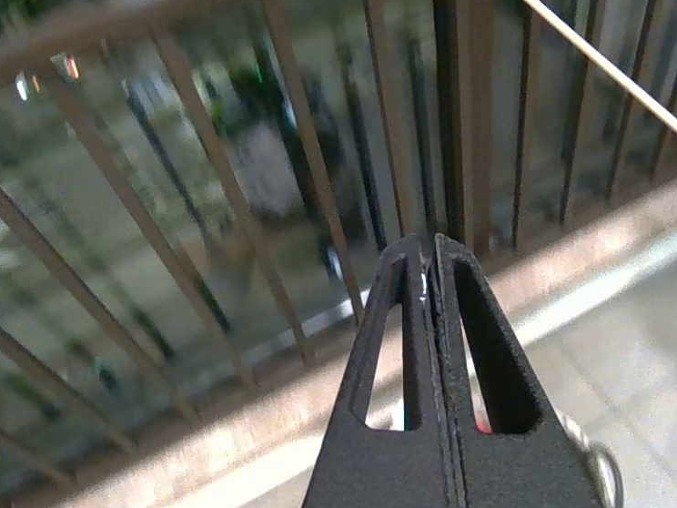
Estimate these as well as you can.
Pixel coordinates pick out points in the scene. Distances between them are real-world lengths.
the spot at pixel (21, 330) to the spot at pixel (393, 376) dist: 684 millimetres
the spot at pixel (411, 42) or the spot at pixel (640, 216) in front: the spot at pixel (411, 42)
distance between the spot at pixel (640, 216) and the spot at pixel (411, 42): 806 millimetres
